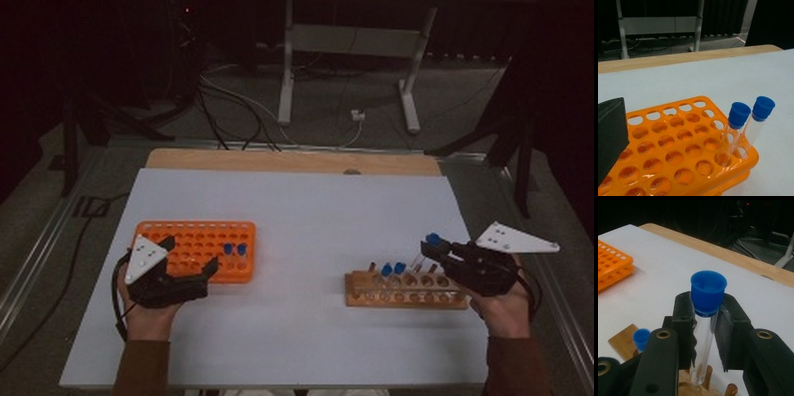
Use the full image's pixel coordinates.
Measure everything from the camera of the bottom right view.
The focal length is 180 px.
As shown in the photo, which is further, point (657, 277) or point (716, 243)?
point (716, 243)

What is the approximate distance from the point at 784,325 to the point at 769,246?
1.781 meters

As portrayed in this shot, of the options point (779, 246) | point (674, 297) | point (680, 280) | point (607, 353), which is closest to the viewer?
point (607, 353)

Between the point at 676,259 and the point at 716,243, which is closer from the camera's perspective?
the point at 676,259

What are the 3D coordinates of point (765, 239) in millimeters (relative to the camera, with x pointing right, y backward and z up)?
(645, -1681, 543)

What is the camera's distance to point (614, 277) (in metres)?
0.395

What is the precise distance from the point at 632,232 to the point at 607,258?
260mm

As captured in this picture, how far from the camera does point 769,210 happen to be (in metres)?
1.614

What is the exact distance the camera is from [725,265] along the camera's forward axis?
473mm

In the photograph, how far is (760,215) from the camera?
6.073 ft

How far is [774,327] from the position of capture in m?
0.326

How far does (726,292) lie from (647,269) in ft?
0.703

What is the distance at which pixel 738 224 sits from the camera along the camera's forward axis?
1.901m

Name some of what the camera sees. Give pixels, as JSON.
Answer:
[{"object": "test tube", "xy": [704, 322]}]

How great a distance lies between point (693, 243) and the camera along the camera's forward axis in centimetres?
60.8

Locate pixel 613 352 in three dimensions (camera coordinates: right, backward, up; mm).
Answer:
(-135, -281, -88)

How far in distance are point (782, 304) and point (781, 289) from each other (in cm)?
5.1

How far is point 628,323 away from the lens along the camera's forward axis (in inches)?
12.81
